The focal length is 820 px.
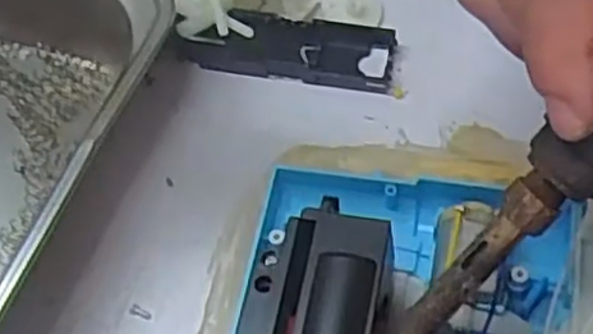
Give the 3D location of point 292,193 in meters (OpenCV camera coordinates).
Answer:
(-0.001, 0.008, 0.247)

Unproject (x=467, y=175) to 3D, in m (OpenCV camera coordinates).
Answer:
(0.050, 0.003, 0.239)

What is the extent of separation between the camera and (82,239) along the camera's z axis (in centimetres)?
28.4

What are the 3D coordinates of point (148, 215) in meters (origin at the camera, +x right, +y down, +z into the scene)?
(-0.051, 0.017, 0.288)

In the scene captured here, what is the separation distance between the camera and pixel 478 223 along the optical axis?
225mm

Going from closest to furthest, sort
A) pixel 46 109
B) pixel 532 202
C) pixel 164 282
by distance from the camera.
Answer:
pixel 532 202 < pixel 164 282 < pixel 46 109

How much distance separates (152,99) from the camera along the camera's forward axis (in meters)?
0.31

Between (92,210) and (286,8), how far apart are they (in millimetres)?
103

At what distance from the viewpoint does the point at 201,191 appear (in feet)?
0.95

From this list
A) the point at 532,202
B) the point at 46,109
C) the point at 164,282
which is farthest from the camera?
the point at 46,109

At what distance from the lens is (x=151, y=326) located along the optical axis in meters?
0.27

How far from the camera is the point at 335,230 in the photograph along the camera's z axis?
22.3 centimetres

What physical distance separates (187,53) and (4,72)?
0.225ft

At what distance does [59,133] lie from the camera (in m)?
0.30

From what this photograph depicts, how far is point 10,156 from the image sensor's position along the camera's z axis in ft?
0.97

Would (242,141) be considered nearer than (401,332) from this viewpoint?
No

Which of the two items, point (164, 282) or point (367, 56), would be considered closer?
point (164, 282)

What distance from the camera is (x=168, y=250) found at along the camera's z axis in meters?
0.28

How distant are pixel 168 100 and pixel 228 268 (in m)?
0.09

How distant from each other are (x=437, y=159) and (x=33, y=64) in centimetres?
16.1

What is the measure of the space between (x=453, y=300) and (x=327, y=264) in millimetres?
32

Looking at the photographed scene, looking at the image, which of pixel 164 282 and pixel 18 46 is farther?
pixel 18 46

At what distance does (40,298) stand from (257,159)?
86 millimetres
